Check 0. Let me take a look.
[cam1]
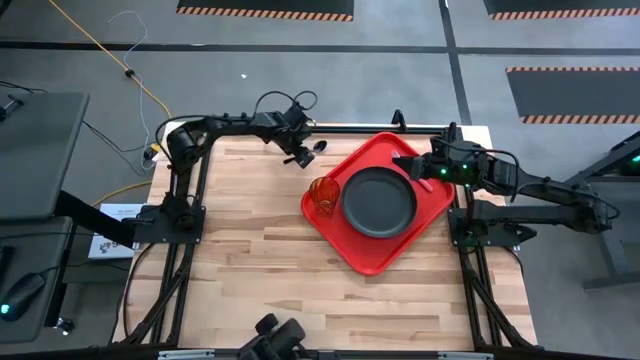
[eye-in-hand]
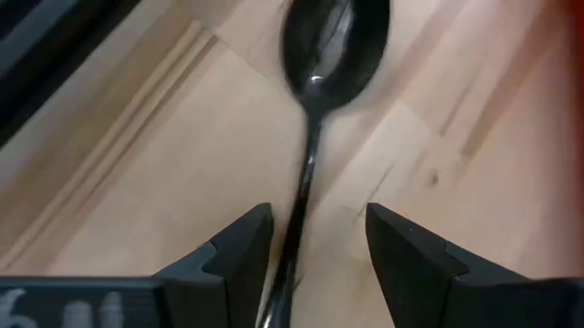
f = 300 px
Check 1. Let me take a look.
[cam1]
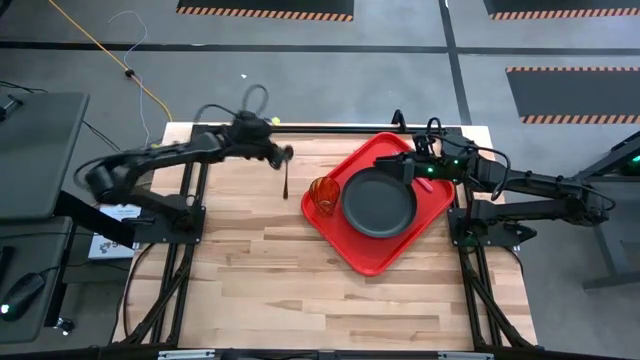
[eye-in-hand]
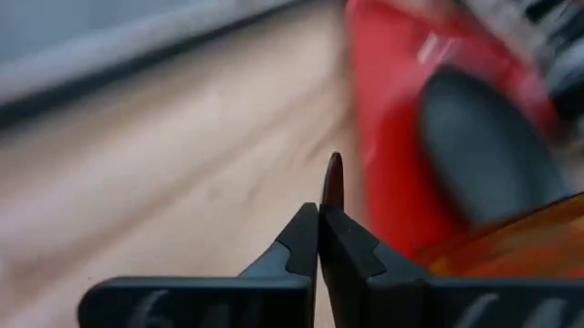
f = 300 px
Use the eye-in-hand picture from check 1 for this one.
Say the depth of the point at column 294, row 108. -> 283mm
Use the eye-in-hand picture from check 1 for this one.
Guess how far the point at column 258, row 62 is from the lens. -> 286mm
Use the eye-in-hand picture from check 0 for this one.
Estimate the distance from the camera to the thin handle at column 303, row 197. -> 103mm
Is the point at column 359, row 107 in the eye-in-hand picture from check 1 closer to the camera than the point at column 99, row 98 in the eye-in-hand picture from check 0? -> no
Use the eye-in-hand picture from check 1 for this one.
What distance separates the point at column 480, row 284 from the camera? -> 35mm
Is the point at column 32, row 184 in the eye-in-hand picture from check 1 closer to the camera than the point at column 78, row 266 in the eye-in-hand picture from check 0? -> no
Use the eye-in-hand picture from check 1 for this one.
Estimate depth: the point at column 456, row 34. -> 465mm
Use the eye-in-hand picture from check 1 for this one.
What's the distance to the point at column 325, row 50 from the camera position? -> 330mm
